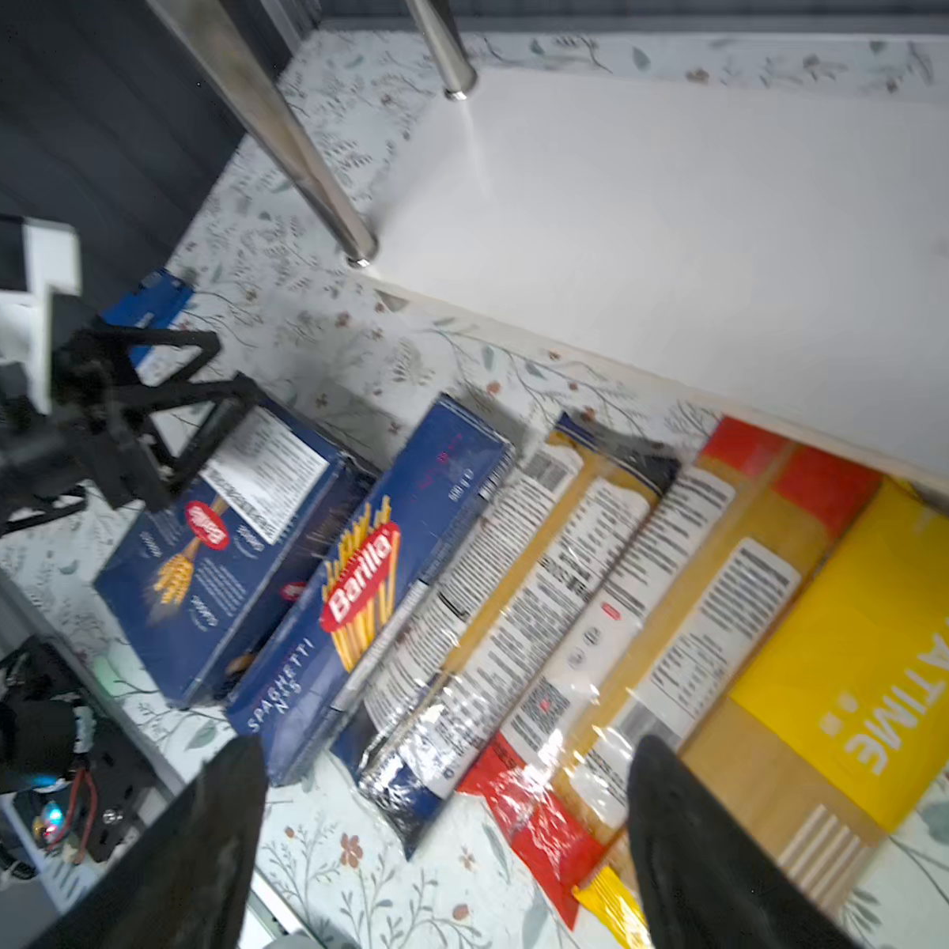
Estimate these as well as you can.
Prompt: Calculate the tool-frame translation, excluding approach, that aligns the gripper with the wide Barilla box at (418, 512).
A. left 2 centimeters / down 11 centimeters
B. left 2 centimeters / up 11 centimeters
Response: A. left 2 centimeters / down 11 centimeters

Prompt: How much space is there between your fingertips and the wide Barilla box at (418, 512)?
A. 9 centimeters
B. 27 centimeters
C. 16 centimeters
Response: B. 27 centimeters

